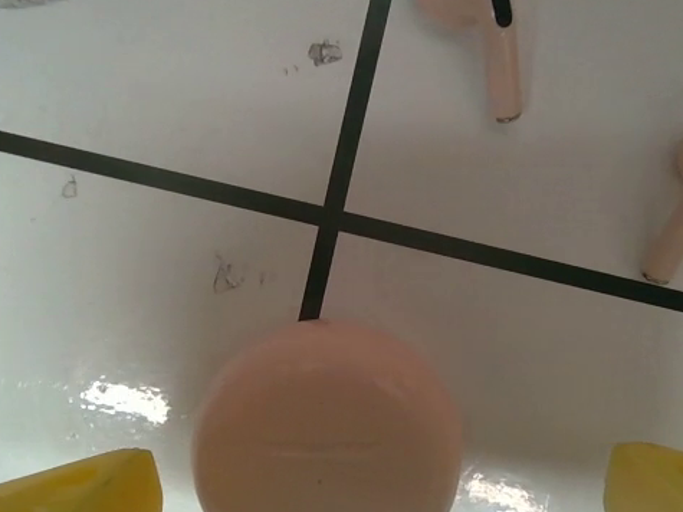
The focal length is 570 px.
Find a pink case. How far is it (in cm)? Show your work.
Position in the image: (327, 469)
Endpoints: (203, 414), (453, 497)
Size in pixels = sqrt((453 - 203)^2 + (497 - 414)^2) = 263 px
Actual size: about 4.7 cm
Distance = focal length * actual size / size in pixels = 570 * 4.7 / 263 = 10.2 cm
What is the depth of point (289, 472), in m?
0.098
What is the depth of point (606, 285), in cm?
11.1
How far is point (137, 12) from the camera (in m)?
0.107
